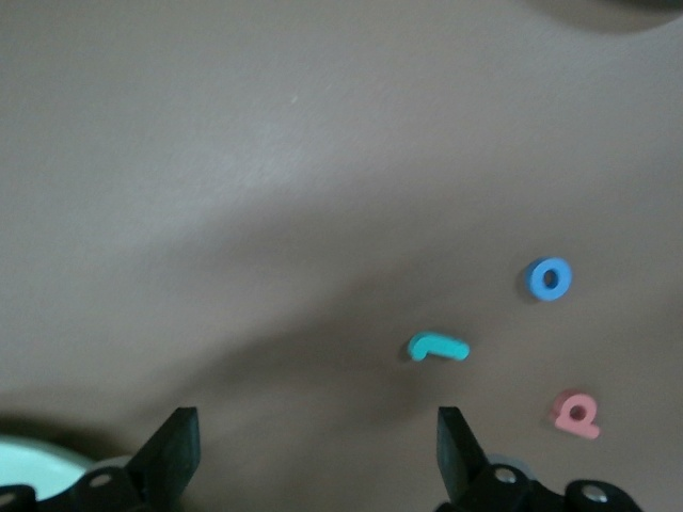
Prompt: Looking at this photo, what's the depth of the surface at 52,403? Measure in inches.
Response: Maybe 8.4 in.

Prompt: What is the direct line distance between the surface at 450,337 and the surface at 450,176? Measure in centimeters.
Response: About 9.2 cm apart.

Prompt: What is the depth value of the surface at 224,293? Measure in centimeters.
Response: The depth is 22.0 cm.

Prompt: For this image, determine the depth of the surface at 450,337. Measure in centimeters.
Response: Estimated at 24.0 cm.

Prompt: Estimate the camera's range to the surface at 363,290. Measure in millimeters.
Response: About 230 mm from the camera.

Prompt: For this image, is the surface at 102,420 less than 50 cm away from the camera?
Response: Yes.

